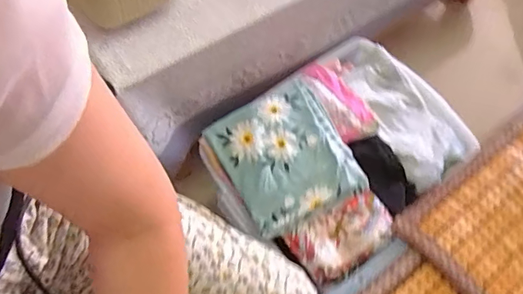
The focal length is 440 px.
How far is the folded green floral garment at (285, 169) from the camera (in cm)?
74.9
